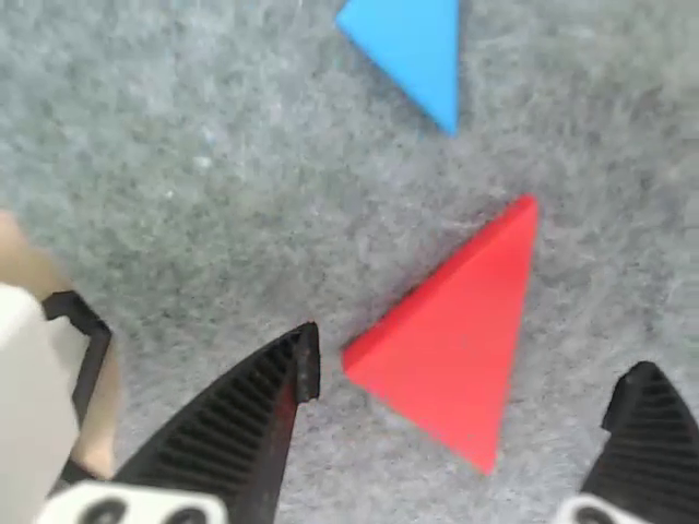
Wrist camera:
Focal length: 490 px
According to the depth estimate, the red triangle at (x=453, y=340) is 15 cm from the camera.
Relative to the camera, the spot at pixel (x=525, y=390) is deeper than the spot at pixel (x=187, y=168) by 5 cm.
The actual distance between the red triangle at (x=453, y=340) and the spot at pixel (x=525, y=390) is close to 4 cm.
